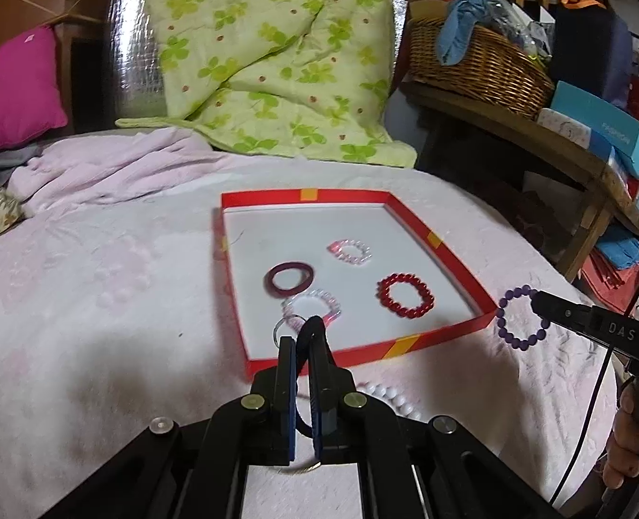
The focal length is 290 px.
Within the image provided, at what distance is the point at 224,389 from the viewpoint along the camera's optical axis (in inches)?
7.55

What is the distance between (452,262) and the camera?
0.341 metres

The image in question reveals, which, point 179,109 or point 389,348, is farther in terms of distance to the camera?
point 179,109

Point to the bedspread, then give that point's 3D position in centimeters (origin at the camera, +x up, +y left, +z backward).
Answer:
(84, 324), at (-5.9, 21.7, -19.9)

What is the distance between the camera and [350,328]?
0.830 ft

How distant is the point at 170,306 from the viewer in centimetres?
24.5

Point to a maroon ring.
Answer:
(289, 279)

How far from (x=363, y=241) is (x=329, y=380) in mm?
301

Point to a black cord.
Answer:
(314,324)

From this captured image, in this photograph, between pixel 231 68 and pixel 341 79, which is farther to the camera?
pixel 341 79

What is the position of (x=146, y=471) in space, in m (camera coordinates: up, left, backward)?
(-0.044, 0.035, -0.040)

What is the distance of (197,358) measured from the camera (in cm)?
20.8

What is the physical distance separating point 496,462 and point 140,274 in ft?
1.061

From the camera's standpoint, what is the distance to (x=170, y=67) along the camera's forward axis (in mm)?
643

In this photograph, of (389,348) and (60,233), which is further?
(60,233)

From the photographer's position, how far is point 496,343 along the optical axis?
26.9 centimetres

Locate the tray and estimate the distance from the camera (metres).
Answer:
[352,299], 0.281 metres

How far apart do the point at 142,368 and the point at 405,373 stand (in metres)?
0.217

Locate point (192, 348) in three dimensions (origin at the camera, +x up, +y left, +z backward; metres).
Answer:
(-0.073, 0.105, -0.216)

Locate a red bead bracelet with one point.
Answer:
(405,295)

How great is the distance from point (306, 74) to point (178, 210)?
2.150 feet

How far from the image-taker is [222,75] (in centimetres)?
68.5
